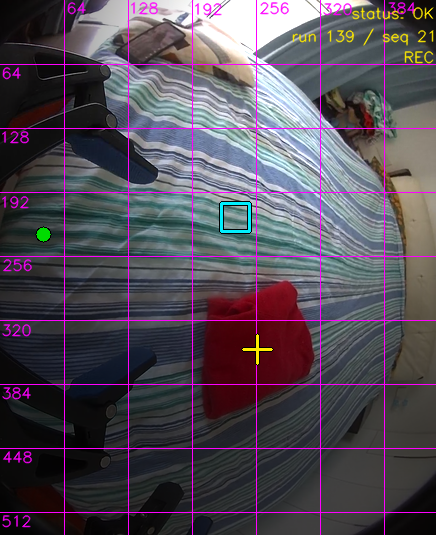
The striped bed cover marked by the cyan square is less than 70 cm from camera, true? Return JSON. {"estimate": true}
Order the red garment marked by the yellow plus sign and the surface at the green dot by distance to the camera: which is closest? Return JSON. {"estimate": "surface at the green dot"}
